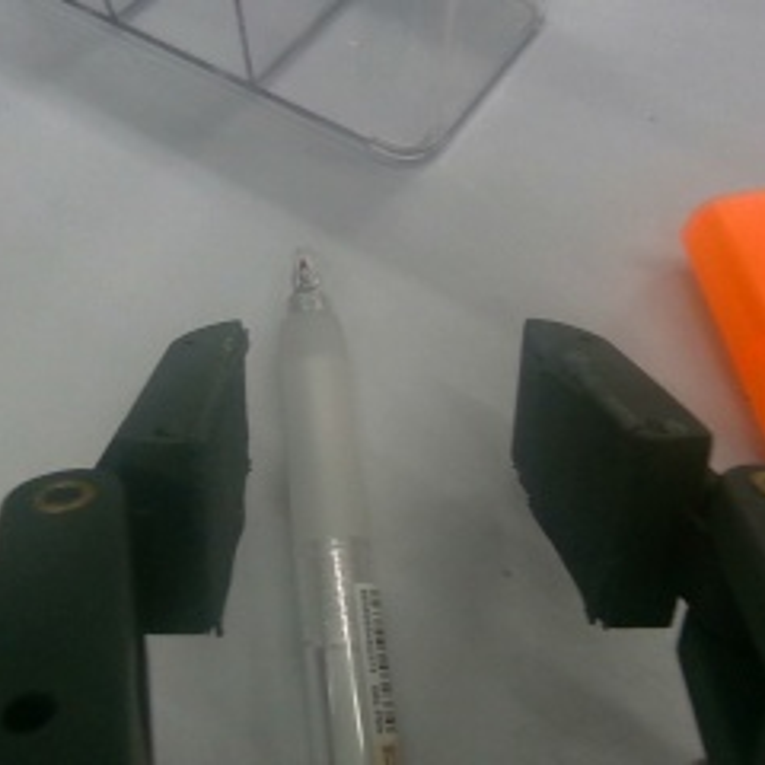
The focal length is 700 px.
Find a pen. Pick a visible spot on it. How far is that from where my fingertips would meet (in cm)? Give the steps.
Where the fingertips would meet: pixel (388, 422), depth ≈ 11.2 cm
Pen: pixel (352, 709), depth ≈ 9.3 cm
Forward = object depth - fingertip depth = 9.3 - 11.2 = -1.9 cm
Right of the fingertips ≈ -0.6 cm
Down from the fingertips ≈ 3.8 cm
Distance = √(forward² + right² + down²) = √((-1.9)² + (-0.6)² + 3.8²) = 4.3 cm
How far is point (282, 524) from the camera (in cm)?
11.0
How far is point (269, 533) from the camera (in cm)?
11.0
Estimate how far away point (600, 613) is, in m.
0.077
